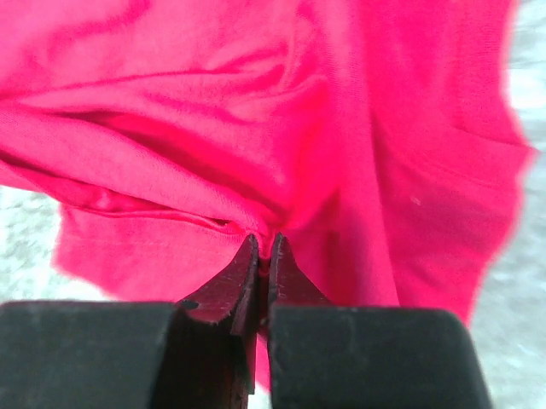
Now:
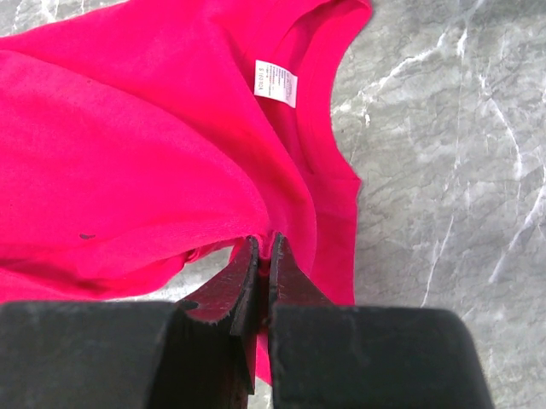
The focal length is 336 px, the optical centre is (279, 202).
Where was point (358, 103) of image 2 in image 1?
out of view
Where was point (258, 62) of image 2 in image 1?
out of view
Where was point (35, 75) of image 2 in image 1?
out of view
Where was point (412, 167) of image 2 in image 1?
out of view
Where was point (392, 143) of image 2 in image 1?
out of view
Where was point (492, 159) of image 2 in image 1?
out of view
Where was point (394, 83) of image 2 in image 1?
out of view
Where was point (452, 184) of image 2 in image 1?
out of view
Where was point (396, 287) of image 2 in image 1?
out of view
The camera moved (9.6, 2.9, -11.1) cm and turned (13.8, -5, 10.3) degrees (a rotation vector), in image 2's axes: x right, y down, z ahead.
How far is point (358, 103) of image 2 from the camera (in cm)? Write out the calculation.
Same point in image 1: out of view, so can't triangulate
Estimated depth ≈ 26.4 cm
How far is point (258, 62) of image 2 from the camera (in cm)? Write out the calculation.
Same point in image 1: out of view, so can't triangulate
Estimated depth ≈ 25.1 cm
